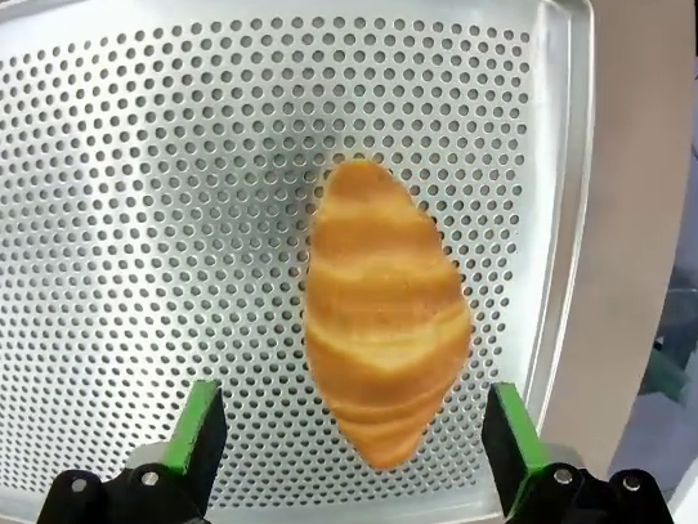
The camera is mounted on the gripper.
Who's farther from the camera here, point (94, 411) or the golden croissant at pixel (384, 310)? point (94, 411)
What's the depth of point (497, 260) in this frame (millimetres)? 211
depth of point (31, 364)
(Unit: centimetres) 20.4
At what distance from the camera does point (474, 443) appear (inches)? 9.8
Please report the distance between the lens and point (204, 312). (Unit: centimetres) 20.4
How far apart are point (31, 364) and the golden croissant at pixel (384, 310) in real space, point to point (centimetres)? 19.0
